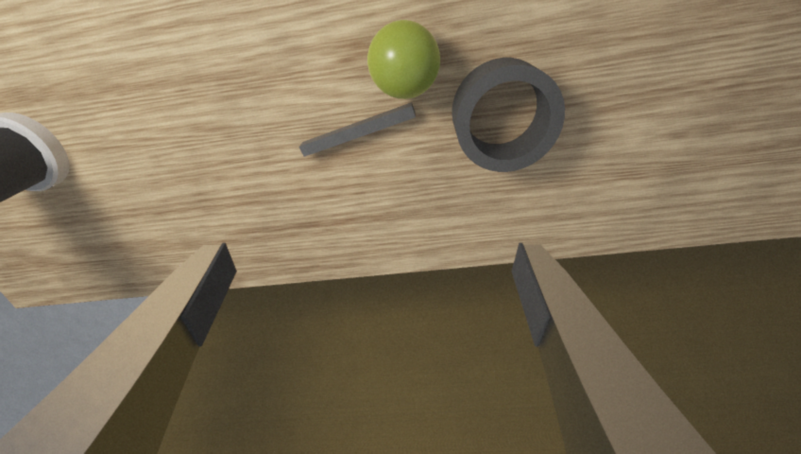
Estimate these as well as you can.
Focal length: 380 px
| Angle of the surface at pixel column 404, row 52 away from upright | 70° |
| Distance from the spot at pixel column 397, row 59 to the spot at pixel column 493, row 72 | 8.9 centimetres |
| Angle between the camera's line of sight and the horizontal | 58° |
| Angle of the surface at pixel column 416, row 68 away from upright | 69° |
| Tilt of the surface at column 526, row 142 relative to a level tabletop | 90° |
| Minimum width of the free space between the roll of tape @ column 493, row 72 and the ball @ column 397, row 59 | 3.0 centimetres |
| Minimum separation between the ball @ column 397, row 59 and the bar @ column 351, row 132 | 1.5 centimetres |
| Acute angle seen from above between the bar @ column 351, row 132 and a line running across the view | 20° |
